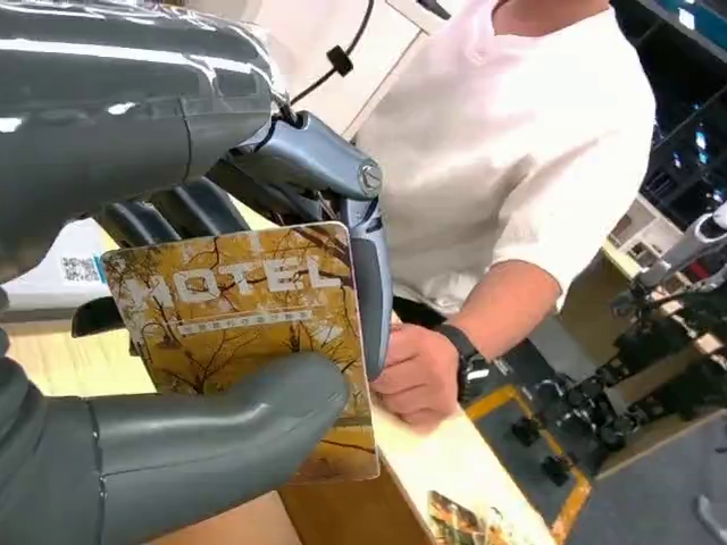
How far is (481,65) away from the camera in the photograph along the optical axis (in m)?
0.641

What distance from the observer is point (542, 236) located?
60.6 cm

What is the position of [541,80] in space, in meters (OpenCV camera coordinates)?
(0.217, -0.237, 0.620)

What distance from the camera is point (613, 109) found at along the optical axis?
60.7 centimetres

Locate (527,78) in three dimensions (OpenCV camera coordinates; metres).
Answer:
(0.202, -0.240, 0.623)

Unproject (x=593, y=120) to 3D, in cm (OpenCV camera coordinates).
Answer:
(27.4, -18.1, 60.7)

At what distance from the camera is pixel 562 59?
616 mm

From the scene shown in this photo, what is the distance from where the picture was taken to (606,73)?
24.08 inches

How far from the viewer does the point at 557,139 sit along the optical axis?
61.7 centimetres

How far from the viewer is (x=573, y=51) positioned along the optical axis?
2.017 ft

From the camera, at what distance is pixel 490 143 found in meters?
0.646

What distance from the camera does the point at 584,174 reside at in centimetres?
60.8
